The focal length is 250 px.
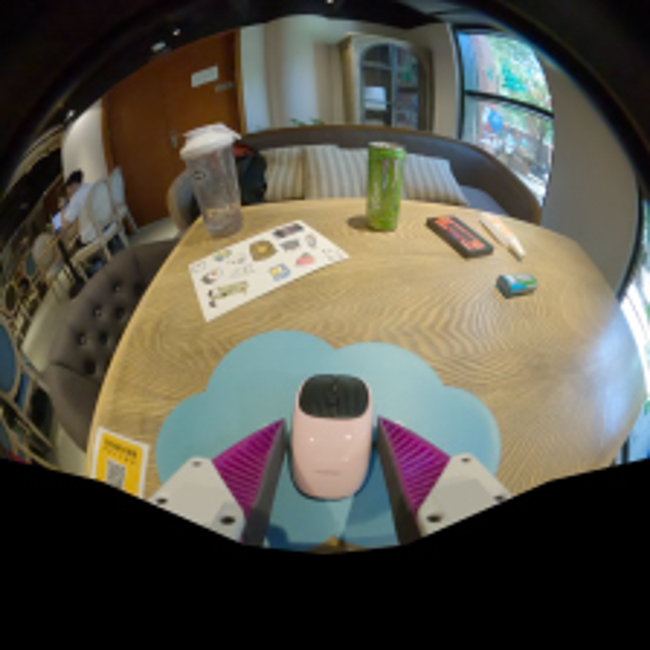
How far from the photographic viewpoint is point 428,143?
108.2 centimetres

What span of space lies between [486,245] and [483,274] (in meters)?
0.077

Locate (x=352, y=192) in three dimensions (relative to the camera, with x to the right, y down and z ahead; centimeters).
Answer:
(11.6, -56.6, 98.8)

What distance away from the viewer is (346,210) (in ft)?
1.544

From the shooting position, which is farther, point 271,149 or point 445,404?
point 271,149

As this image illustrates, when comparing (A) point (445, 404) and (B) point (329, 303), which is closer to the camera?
(A) point (445, 404)

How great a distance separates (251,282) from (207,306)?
0.220 ft

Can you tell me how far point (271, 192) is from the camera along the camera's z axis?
1.079m

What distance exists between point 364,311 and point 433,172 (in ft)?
3.728

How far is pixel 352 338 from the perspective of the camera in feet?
0.872

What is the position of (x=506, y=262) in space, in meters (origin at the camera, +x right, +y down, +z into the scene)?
(0.321, -0.110, 0.356)

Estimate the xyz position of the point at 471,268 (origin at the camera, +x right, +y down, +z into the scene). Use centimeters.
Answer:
(22.7, -8.7, 34.1)

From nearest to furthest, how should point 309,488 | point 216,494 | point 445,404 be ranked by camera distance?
1. point 216,494
2. point 309,488
3. point 445,404

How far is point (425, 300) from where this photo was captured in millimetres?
298

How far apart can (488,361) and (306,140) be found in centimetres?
145.1

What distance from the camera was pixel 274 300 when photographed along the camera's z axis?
0.308 metres

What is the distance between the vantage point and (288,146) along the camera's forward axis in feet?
3.861

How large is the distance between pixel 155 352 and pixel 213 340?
0.085 meters

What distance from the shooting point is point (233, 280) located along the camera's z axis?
34.0 centimetres

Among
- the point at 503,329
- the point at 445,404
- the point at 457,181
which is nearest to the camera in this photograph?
the point at 445,404

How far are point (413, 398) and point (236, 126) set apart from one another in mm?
3041

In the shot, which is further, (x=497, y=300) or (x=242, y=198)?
(x=242, y=198)

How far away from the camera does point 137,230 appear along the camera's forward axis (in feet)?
8.118
